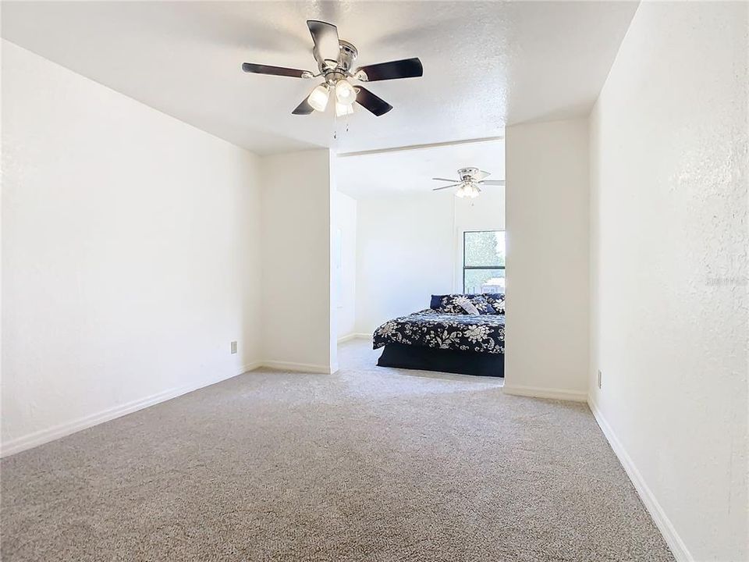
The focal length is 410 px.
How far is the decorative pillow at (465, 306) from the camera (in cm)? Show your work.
Edge pixels: (459, 297), (474, 315)
Real span ≈ 34.1 cm
Span in pixels = √((474 − 459)² + (315 − 297)²) = 23 px
Distance = focal length × real span / span in pixels = 410 × 34.1 / 23 = 607.9 cm
